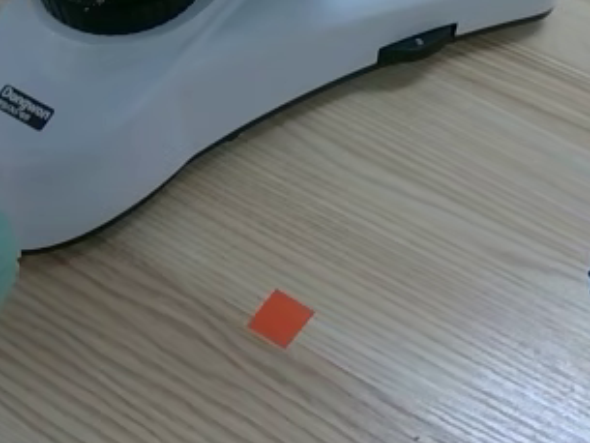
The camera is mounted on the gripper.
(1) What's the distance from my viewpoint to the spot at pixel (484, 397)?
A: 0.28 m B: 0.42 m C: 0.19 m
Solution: A
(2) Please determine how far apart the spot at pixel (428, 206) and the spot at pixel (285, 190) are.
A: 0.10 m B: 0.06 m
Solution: B
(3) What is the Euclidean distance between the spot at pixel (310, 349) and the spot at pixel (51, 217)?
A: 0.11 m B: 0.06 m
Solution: A
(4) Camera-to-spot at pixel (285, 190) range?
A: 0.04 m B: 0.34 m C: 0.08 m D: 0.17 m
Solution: B
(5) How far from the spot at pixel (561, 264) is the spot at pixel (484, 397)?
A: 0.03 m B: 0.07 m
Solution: B
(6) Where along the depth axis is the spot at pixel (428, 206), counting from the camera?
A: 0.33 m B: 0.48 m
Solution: A
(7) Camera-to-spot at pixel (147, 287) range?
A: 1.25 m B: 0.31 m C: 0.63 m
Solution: B
